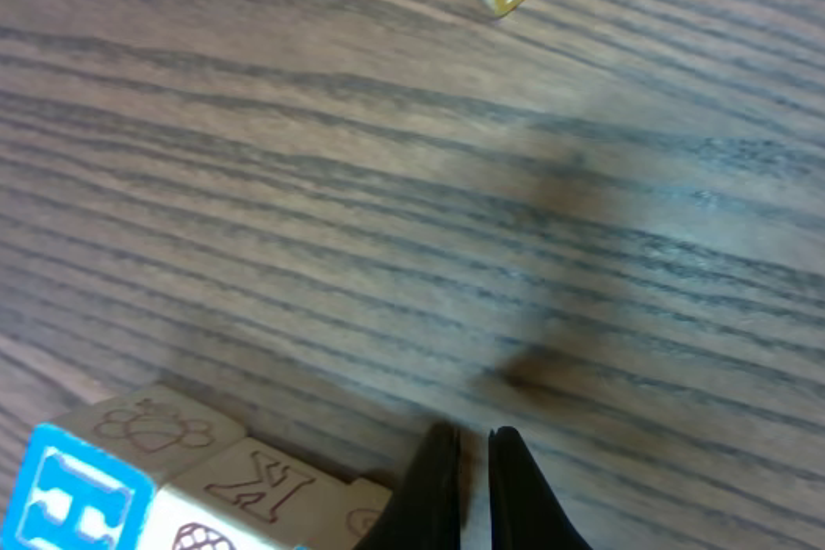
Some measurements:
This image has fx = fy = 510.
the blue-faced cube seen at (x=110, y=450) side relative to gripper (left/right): left
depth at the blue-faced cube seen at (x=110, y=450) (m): 0.10
